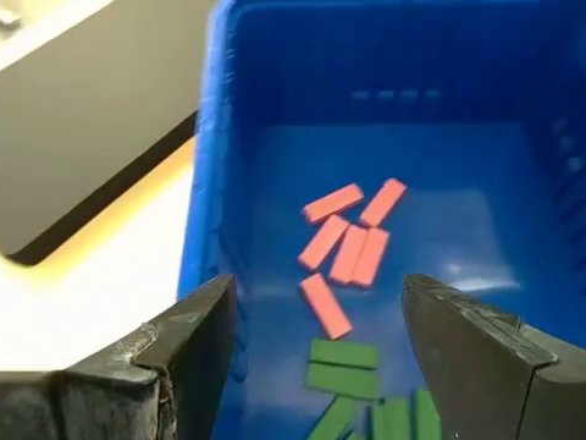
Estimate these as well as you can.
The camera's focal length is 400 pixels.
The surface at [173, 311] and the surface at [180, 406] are 20mm apart.
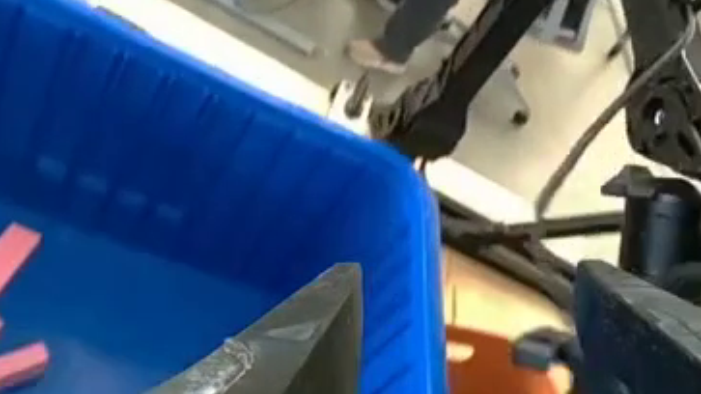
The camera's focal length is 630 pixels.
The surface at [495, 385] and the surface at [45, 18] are 460mm apart.
